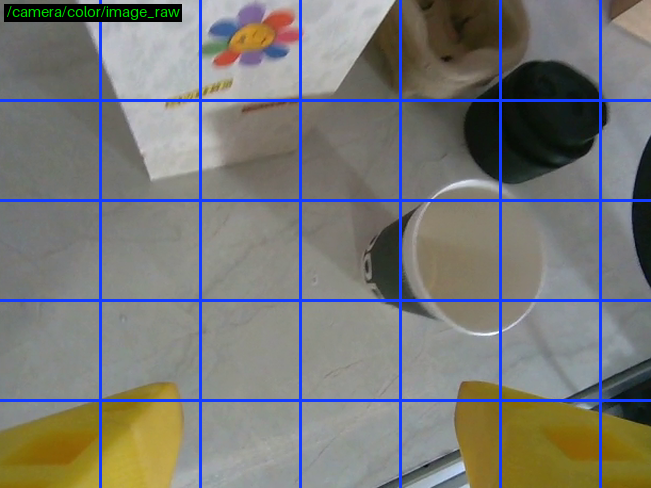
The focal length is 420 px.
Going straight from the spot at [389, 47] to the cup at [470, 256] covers 16.4 cm.
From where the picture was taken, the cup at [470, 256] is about 30.4 cm away.
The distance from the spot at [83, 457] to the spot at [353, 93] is 33.3 cm.
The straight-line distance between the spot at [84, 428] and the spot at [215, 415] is 23.6 cm.
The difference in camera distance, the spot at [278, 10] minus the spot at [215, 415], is -13.5 cm.
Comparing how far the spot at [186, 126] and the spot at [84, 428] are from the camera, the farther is the spot at [186, 126].
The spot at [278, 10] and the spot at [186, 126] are 9.4 cm apart.
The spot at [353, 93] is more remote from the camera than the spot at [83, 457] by 28.8 cm.
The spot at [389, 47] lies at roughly 30.7 cm from the camera.
